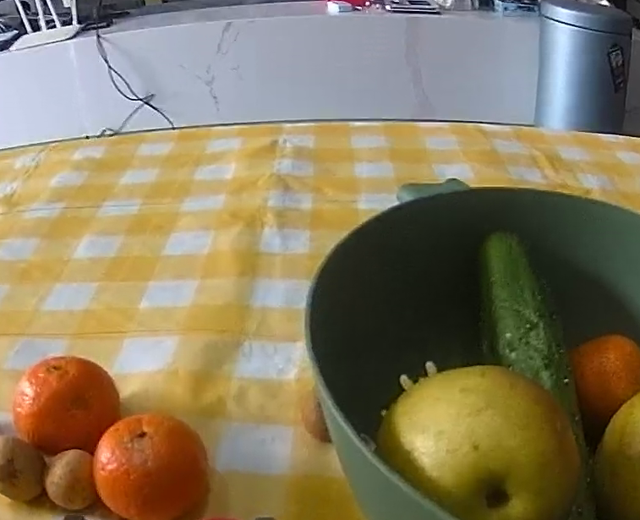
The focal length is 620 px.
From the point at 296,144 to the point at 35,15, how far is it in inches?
64.14

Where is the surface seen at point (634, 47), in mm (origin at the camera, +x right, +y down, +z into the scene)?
(933, -640, 1604)

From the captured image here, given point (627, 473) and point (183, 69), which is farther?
point (183, 69)

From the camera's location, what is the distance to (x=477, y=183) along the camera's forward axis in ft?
1.543

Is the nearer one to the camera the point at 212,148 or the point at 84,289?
the point at 84,289

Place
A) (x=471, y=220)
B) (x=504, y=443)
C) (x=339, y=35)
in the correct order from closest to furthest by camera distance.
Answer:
(x=504, y=443)
(x=471, y=220)
(x=339, y=35)

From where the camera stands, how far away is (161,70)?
1.675m

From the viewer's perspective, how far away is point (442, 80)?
170.6 cm

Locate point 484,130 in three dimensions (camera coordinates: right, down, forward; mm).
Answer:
(155, -122, 568)

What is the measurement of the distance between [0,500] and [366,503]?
160 millimetres

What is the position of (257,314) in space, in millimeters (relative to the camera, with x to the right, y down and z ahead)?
(-33, 29, 334)

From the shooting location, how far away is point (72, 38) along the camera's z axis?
161.8 cm

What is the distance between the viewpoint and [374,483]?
15.5 cm

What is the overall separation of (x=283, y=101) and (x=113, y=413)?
1568 mm

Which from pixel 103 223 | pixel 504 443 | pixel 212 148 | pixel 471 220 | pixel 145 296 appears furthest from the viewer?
pixel 212 148

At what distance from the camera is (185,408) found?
273 millimetres

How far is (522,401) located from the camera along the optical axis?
0.531ft

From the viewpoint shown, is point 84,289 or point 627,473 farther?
point 84,289

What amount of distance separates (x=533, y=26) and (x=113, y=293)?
1.612 metres

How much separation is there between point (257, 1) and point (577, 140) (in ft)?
4.815

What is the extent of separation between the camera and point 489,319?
25.1 cm

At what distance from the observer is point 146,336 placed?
32.0 centimetres

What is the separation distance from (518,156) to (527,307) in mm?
311
